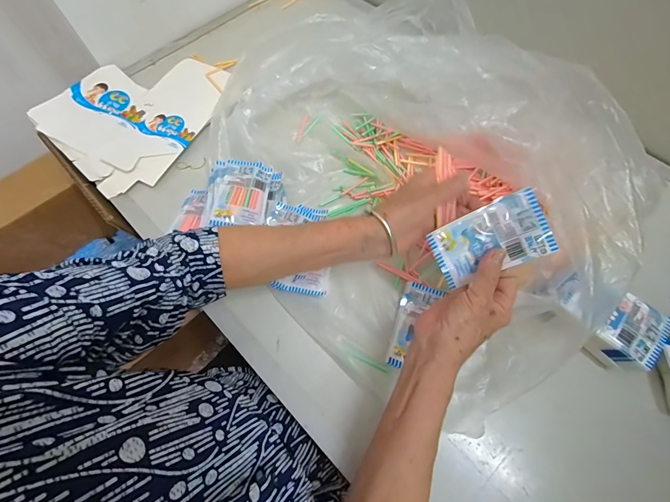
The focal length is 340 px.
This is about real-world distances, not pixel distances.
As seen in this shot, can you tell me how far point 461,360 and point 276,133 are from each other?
0.438 m

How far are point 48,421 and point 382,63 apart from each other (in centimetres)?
51.3

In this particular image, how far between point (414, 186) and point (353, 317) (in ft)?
0.589

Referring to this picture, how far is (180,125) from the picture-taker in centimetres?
55.3

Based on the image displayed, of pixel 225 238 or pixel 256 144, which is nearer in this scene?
pixel 225 238

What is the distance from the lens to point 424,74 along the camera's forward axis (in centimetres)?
48.9

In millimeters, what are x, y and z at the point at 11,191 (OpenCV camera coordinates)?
(-636, -116, 659)

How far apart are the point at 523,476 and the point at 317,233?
0.331 m

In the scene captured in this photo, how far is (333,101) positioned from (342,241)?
0.340m

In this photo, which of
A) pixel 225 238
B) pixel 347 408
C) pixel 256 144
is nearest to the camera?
pixel 225 238

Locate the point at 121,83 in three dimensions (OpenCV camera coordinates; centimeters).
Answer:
(-37.5, -29.6, 59.0)

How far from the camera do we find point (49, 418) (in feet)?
0.617

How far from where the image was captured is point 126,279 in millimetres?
266

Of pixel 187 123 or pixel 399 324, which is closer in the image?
pixel 399 324

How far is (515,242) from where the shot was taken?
0.324m

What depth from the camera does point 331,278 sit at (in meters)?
0.436

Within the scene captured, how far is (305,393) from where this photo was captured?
0.389m

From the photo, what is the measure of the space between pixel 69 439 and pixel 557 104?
0.550m

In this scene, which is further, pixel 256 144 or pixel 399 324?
pixel 256 144

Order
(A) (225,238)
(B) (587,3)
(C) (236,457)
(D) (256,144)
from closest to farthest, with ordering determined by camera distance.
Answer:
(C) (236,457) < (A) (225,238) < (D) (256,144) < (B) (587,3)

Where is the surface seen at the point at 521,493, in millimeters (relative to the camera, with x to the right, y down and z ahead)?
(191, 249, 343)

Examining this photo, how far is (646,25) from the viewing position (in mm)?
594

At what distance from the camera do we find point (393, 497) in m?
0.269
